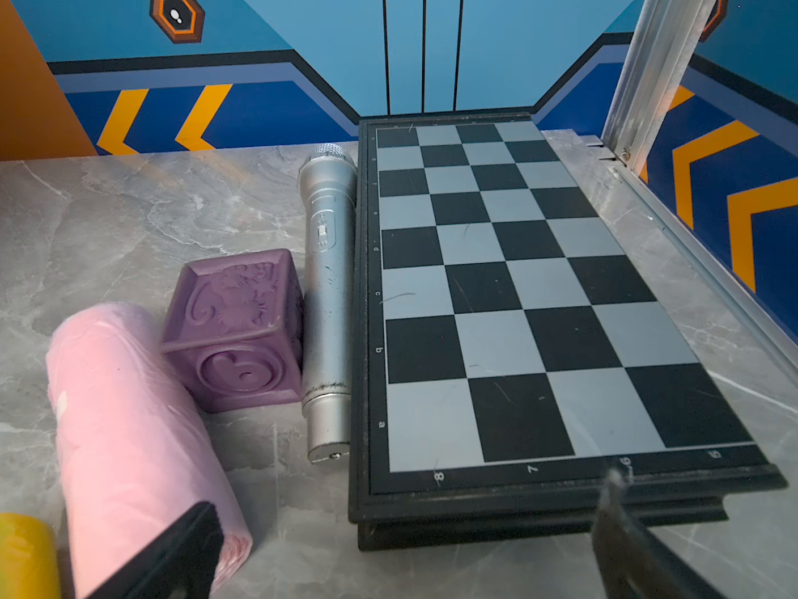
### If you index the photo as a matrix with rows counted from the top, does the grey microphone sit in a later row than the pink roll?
no

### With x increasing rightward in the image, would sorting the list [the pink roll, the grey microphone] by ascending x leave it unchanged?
yes

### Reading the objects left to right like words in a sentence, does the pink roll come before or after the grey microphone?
before

